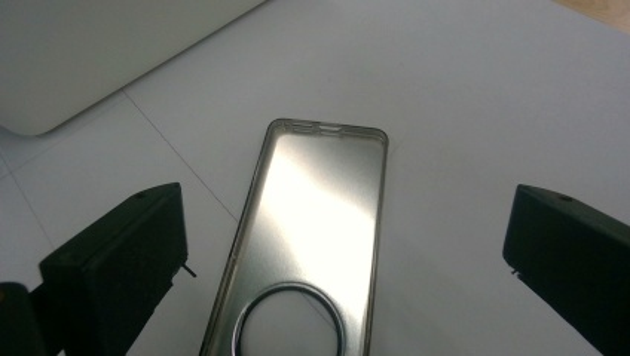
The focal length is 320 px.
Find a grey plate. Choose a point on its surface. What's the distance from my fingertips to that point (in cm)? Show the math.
Where the fingertips would meet: at (340, 196), depth ≈ 11.2 cm
Grey plate: at (305, 248), depth ≈ 18.5 cm
Ahead = object depth - fingertip depth = 18.5 - 11.2 = 7.3 cm
Right of the fingertips ≈ -1.4 cm
Down from the fingertips ≈ 3.4 cm
Distance = sqrt(ahead^2 + right^2 + down^2) = sqrt(7.3^2 + (-1.4)^2 + 3.4^2) = 8.2 cm
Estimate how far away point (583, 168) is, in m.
0.195
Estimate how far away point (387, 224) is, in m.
0.188
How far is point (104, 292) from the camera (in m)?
0.058
